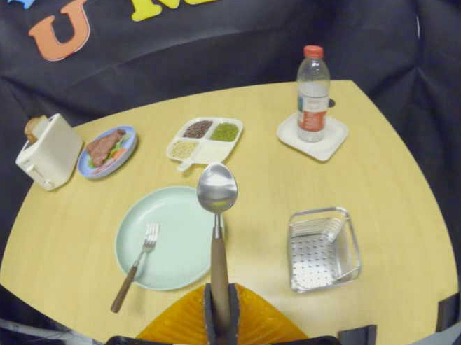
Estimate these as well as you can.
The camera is 34.2 cm above the tabletop.
